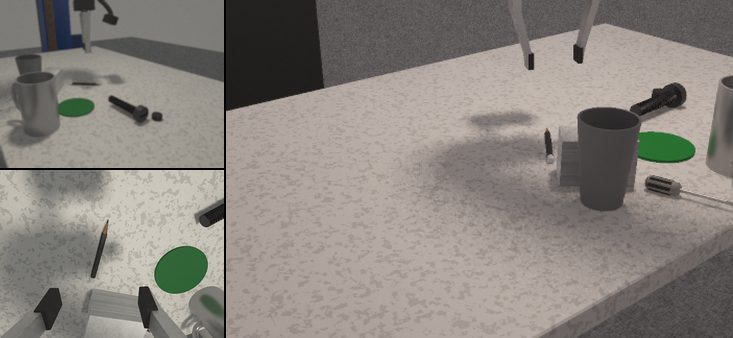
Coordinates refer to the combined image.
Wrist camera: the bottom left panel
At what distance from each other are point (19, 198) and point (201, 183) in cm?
25.5

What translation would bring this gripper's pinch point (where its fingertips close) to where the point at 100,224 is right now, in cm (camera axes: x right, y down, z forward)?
(-0.7, -7.8, 9.2)

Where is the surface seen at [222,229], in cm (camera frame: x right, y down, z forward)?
(18.2, -4.1, 20.6)

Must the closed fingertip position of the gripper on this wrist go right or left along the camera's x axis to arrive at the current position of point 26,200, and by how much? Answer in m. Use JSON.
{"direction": "left", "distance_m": 0.107}

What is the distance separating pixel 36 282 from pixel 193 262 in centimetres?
28.0

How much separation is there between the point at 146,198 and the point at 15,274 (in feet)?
0.805

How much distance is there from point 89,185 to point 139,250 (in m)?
0.122

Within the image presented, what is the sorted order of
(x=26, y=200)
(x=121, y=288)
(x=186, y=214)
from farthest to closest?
(x=121, y=288) → (x=186, y=214) → (x=26, y=200)

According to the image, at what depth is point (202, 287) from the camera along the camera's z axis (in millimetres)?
248

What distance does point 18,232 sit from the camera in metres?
0.187

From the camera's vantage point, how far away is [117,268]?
220 mm

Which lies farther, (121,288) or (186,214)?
(121,288)

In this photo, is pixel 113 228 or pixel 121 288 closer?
pixel 113 228

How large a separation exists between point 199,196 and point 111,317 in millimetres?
220

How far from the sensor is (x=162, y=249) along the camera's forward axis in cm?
21.2

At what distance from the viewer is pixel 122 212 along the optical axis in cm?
18.6

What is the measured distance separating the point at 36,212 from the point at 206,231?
265 mm

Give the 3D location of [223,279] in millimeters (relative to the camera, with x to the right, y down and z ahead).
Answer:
(218, 50, 244)

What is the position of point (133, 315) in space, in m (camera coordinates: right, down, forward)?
(0.033, 0.096, 0.197)

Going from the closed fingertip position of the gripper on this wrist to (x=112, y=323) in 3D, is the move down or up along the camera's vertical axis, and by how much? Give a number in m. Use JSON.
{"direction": "down", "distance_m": 0.070}

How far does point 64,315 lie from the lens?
25.2 cm

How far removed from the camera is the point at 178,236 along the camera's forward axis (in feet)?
0.675

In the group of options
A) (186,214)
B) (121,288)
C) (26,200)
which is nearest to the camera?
(26,200)

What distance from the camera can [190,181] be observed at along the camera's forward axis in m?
0.177

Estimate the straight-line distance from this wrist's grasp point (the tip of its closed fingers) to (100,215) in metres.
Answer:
0.126

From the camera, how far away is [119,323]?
0.185 m
